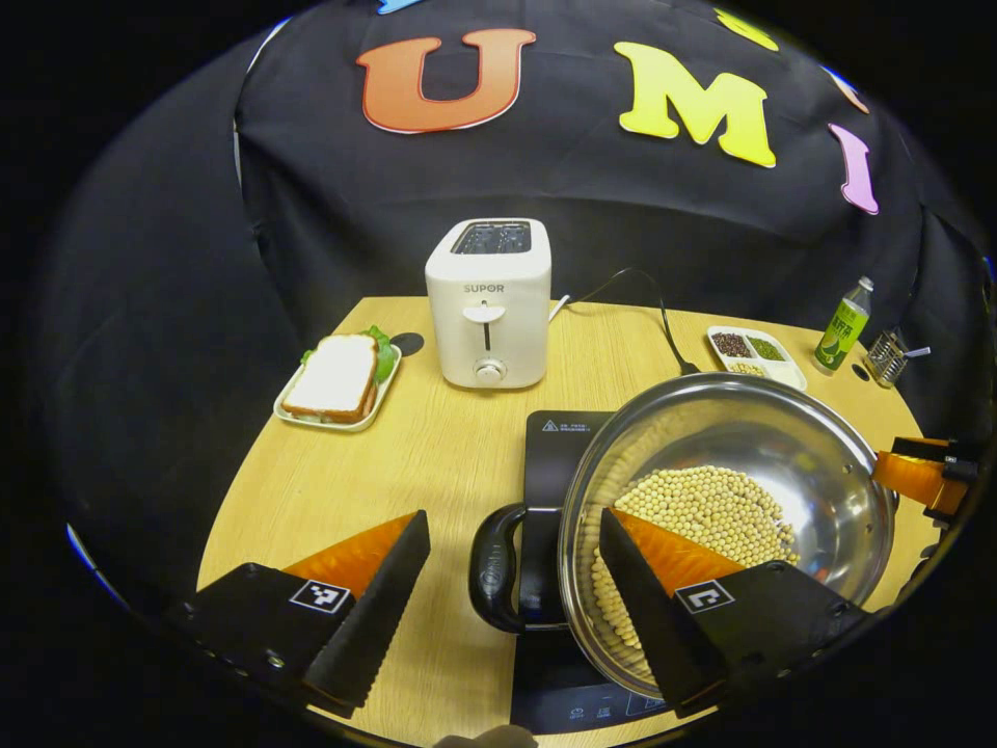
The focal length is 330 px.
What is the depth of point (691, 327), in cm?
47.5
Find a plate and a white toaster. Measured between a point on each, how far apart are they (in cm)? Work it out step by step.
Plate: pixel (288, 417), depth ~ 29.0 cm
White toaster: pixel (490, 261), depth ~ 27.1 cm
Offset across the image ~ 27.6 cm
Depth offset = 29.0 - 27.1 = 1.9 cm
Total distance = sqrt(offset across the image**2 + depth offset**2) = sqrt(27.6**2 + 1.9**2) = 27.7 cm
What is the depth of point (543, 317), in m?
0.302
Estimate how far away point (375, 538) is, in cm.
11.2
